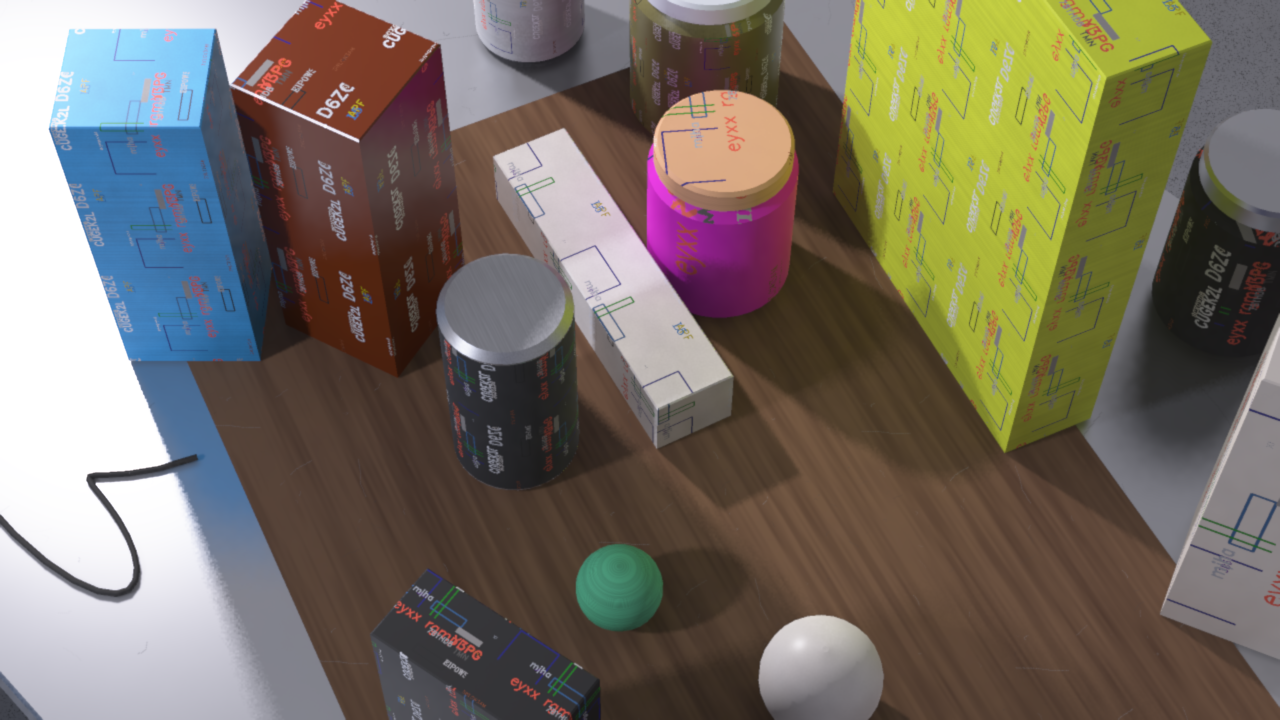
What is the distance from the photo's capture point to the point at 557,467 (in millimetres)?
1080

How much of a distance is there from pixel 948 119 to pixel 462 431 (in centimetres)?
28.6

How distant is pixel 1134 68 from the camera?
86.7 cm

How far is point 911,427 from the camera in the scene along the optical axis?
1.11m

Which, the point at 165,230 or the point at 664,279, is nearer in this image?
the point at 165,230

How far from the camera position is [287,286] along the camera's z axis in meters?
1.11

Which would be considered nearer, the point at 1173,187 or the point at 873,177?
the point at 873,177

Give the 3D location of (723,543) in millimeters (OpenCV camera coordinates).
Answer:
(43, 93, 1068)

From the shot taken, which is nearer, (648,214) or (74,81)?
(74,81)

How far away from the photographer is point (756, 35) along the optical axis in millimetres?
1145

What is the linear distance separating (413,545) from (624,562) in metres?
0.12

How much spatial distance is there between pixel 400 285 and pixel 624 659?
8.80 inches

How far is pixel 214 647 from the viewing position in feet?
3.39

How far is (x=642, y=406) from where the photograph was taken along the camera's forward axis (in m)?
1.09

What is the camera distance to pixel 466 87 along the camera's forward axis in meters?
1.25

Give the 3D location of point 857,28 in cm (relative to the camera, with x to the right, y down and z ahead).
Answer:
(11.2, -17.1, 108.4)

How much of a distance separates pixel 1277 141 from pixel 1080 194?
0.626 ft
